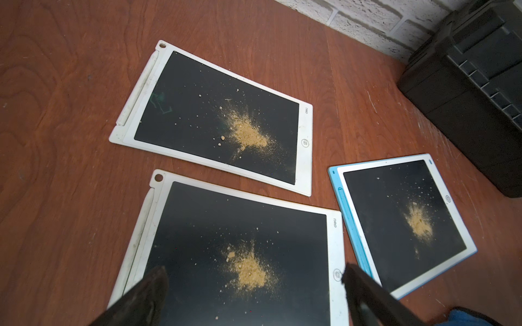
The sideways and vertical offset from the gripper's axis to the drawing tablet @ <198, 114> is 3 inches left and 1 inch up.
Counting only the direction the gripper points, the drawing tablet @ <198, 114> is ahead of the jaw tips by 7 inches.
